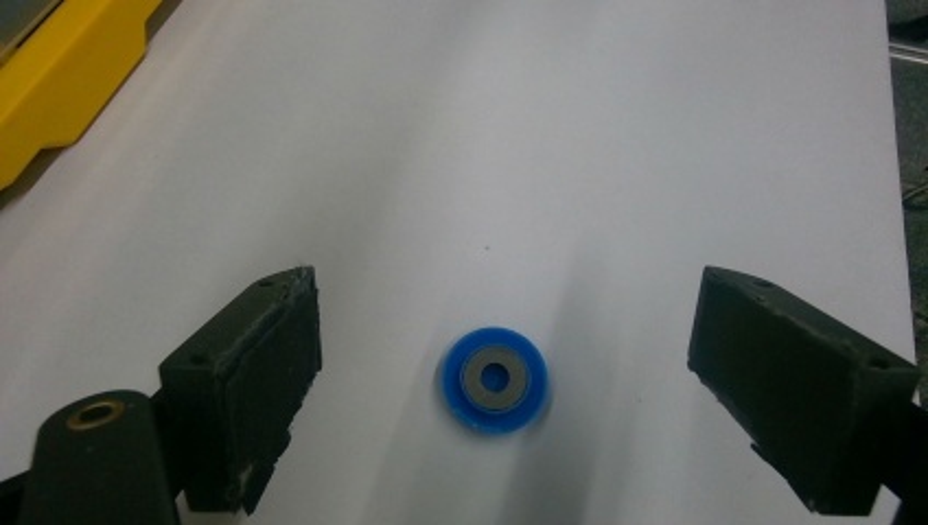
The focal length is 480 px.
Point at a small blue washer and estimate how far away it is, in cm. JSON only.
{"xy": [493, 370], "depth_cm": 13.5}
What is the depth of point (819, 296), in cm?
14.9
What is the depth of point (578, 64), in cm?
19.2
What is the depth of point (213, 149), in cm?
17.6
